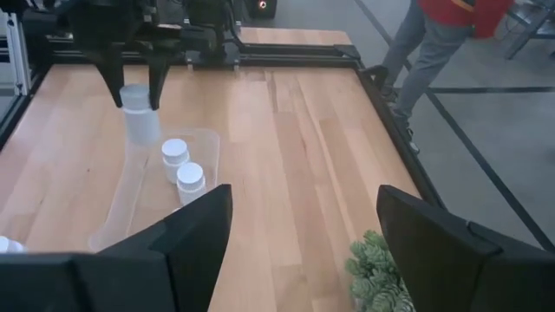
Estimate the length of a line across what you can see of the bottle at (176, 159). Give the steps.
Real span: about 3.7 cm
Endpoints: (163, 162), (189, 158)
Span in pixels = sqrt((189 - 163)^2 + (162 - 158)^2) = 26 px
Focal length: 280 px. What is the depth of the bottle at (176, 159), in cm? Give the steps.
Distance = focal length * real span / span in pixels = 280 * 3.7 / 26 = 39.8 cm
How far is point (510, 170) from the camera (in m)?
1.847
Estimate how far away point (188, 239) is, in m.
0.069
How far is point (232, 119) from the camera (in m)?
0.569
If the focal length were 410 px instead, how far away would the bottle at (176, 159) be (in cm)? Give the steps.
Distance = focal length * real span / span in pixels = 410 * 3.7 / 26 = 58.3 cm
